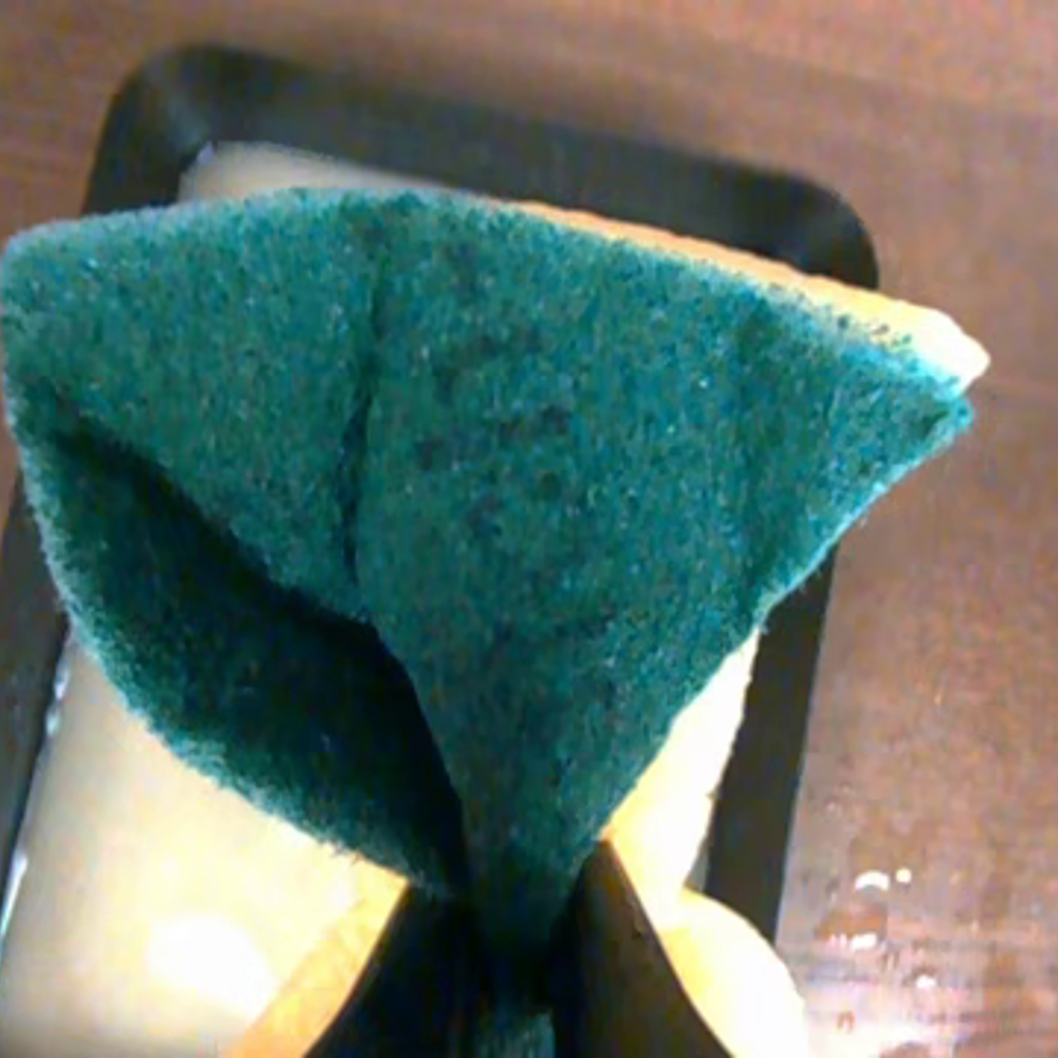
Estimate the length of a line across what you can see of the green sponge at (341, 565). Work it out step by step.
Real size: about 5.3 cm
Edge pixels: (212, 773), (557, 223)
Size in the image = sqrt((557 - 212)^2 + (773 - 223)^2) = 649 px
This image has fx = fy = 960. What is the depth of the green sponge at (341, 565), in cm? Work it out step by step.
Distance from the camera = focal length * real size / size in the image = 960 * 5.3 / 649 = 7.8 cm
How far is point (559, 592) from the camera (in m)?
0.075
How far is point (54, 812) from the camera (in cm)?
24.1
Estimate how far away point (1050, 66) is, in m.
0.293
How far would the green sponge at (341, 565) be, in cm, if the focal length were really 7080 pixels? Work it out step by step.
Distance from the camera = focal length * real size / size in the image = 7080 * 5.3 / 649 = 57.8 cm
